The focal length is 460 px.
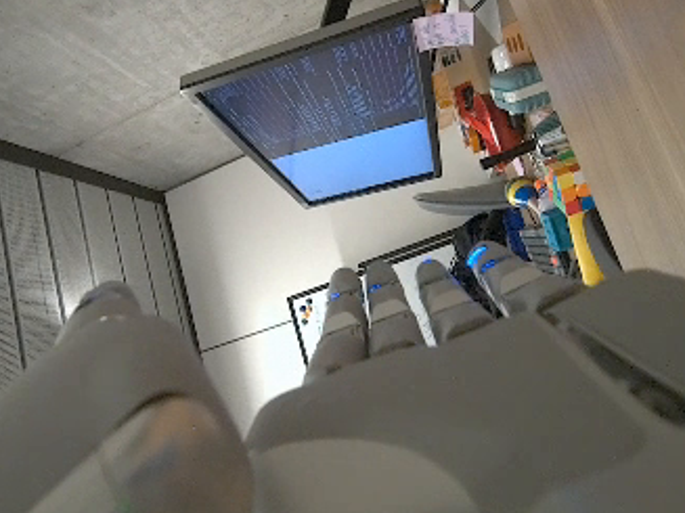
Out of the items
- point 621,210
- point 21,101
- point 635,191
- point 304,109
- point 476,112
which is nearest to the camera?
point 635,191

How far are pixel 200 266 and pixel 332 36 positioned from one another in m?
2.074

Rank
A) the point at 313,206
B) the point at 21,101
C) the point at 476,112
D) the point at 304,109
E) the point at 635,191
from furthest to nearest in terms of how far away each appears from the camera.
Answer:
the point at 21,101 → the point at 313,206 → the point at 476,112 → the point at 304,109 → the point at 635,191

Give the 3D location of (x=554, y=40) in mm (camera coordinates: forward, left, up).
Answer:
(441, -193, 184)

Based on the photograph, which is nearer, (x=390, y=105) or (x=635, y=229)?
(x=635, y=229)

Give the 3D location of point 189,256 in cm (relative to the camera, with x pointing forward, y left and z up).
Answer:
(254.5, 87.1, 0.3)

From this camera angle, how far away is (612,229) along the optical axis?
0.468 metres

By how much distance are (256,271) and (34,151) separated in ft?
3.766

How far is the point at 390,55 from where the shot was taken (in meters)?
0.693

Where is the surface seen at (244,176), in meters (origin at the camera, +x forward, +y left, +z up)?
(2.519, 0.557, 0.410)

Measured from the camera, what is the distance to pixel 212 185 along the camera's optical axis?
255.5 centimetres

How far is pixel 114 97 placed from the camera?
1.657 meters

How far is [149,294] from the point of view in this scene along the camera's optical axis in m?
2.224

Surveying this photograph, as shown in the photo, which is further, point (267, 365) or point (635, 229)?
point (267, 365)

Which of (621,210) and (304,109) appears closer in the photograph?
(621,210)

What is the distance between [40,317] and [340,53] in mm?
1512

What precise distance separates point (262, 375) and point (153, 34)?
1579 millimetres

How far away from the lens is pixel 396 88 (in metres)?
0.785

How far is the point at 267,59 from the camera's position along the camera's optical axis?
2.153ft

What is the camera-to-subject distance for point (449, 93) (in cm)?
144.3

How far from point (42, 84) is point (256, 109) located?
1152 mm

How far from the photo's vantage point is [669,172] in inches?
13.09

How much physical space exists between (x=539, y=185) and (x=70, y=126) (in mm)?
1702
